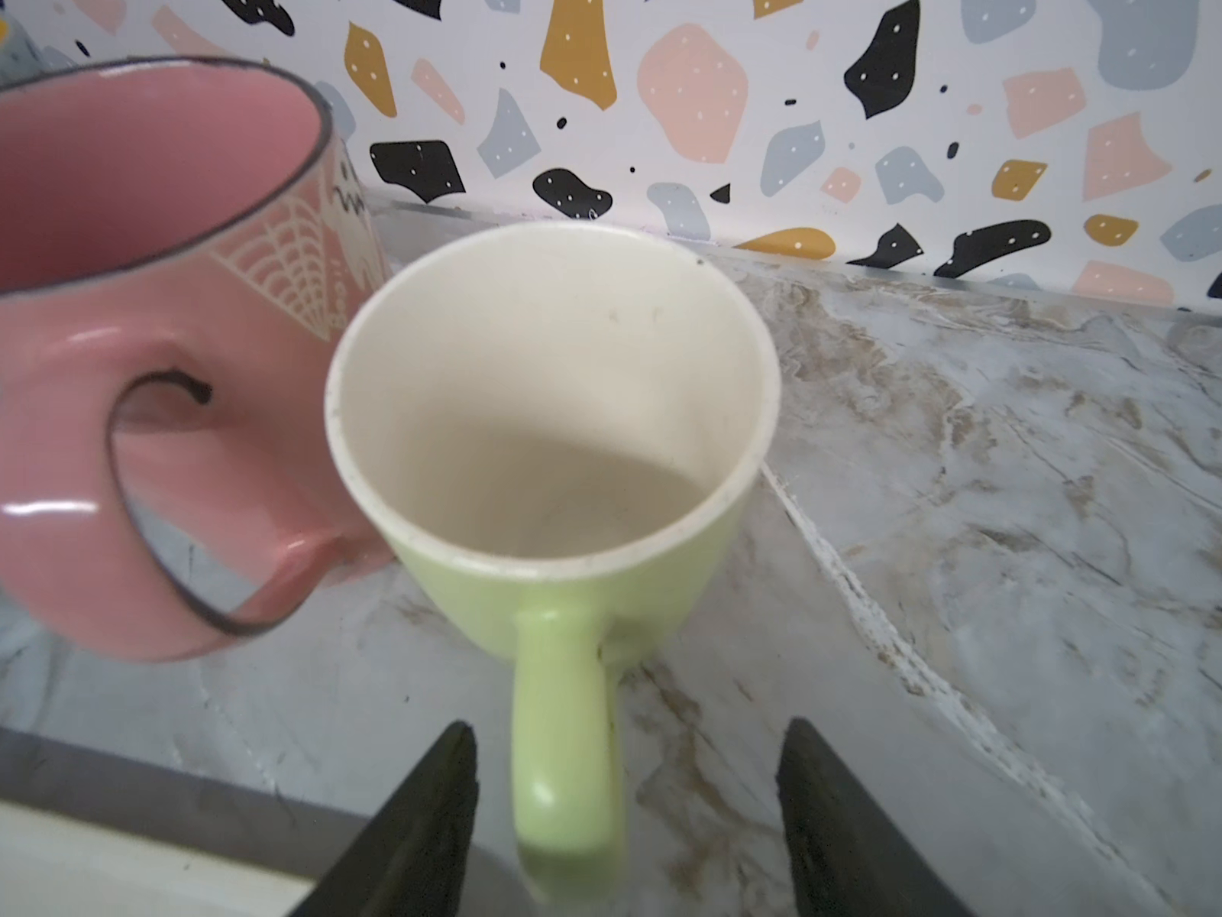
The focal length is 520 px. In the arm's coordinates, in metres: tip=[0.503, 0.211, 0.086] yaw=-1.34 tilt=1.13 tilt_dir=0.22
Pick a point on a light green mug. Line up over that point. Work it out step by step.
Light green mug: at (591, 364)
Going straight down, the gripper lands at: (622, 747)
Offset right in the image ≈ -0.007 m
Offset up in the image ≈ 0.080 m
Image right, in the arm's axes = (cos(yaw), sin(yaw)) = (cos(-1.34), sin(-1.34)) = (0.229, -0.973)
Image up, in the arm's axes = (-sin(yaw), cos(yaw)) = (0.973, 0.229)
Move = offset right * image right + offset up * image up = -0.007 * (0.229, -0.973) + 0.080 * (0.973, 0.229) = (0.076, 0.025) m
Target = tip + move = (0.503, 0.211) + (0.076, 0.025) = (0.579, 0.236) m
Distance to move = sqrt(0.076^2 + 0.025^2) = 0.080 m
Lined up before the move (within 0.02 m)? 0.080 >= 0.02, so no
